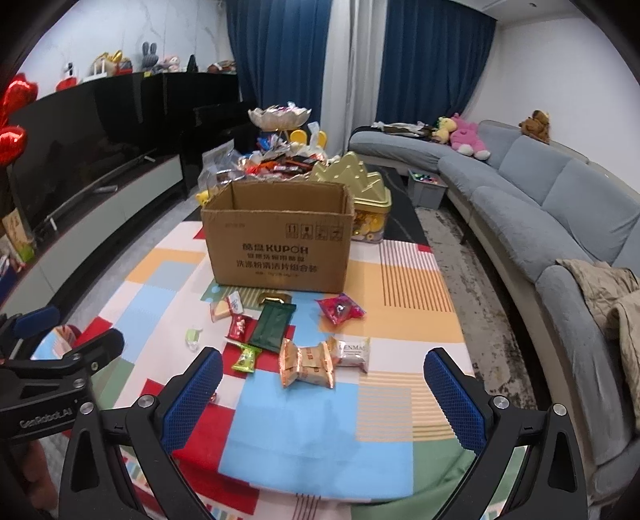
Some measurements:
The span of the pink packet from edge to edge is 1.5 inches.
The estimated distance from the white pack at column 354, row 353 to the gold tin at column 366, row 200 is 12.8 inches.
Seen from the camera, the gold tin lies at a depth of 19.7 inches.
From the viewpoint of this photo, the dark green bar is 14.3 inches away.
As for the open cardboard box and the lime candy, the farther away is the open cardboard box.
Out of the white pack and the pink packet, closest to the camera is the white pack.
